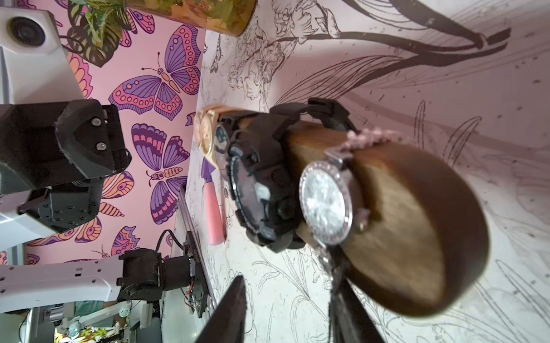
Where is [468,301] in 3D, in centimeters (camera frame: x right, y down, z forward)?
(9.9, 6.1, 12.2)

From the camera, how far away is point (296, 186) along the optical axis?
109mm

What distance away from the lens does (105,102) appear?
25.89 inches

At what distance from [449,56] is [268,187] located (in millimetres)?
123

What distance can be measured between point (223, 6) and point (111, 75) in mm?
455

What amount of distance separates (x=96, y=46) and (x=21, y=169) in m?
0.300

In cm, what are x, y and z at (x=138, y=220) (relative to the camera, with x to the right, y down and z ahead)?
(-44.0, 14.6, 82.2)

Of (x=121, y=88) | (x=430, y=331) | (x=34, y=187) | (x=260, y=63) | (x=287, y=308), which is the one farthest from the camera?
(x=121, y=88)

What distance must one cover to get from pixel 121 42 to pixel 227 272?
1.954ft

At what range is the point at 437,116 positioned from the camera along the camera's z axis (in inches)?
5.22

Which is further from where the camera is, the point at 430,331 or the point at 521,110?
the point at 430,331

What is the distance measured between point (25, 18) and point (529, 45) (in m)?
0.336

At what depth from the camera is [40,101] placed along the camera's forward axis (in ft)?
0.753

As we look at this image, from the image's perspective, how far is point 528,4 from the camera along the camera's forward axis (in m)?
0.098

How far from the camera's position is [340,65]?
199mm

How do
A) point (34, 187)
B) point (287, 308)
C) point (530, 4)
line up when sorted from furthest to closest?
point (287, 308) > point (34, 187) > point (530, 4)

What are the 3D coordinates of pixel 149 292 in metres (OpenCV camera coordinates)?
(-0.253, 0.226, 0.525)

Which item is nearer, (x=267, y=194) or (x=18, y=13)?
(x=267, y=194)

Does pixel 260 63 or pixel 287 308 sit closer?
pixel 287 308

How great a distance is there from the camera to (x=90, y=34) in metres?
0.392

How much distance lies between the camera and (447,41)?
0.416ft

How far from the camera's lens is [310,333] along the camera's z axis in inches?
9.09

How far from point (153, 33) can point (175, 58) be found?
73 mm
